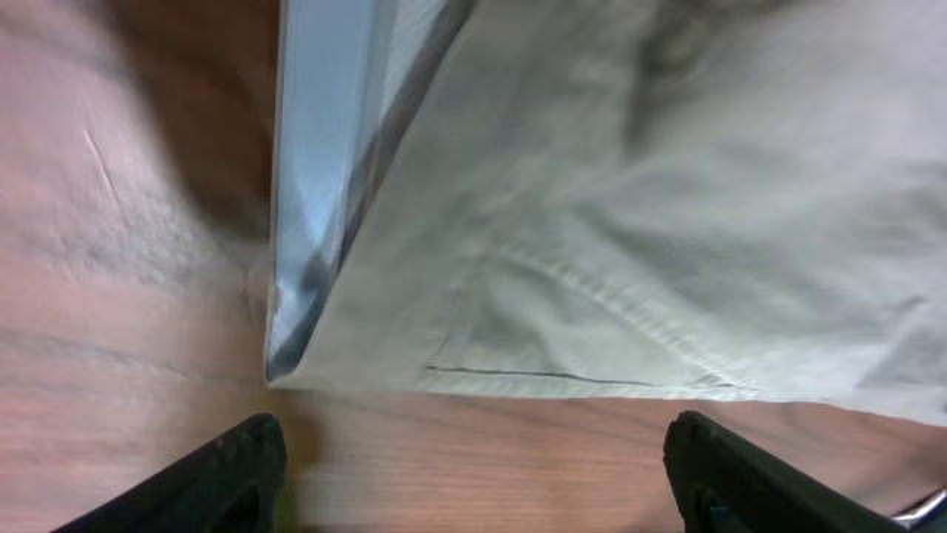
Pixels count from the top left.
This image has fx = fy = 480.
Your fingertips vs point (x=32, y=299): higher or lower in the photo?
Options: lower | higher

lower

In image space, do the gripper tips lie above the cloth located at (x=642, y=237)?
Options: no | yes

no

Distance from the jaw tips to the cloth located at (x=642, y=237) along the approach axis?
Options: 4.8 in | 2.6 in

2.6 in

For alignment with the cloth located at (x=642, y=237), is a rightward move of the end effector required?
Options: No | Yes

Yes

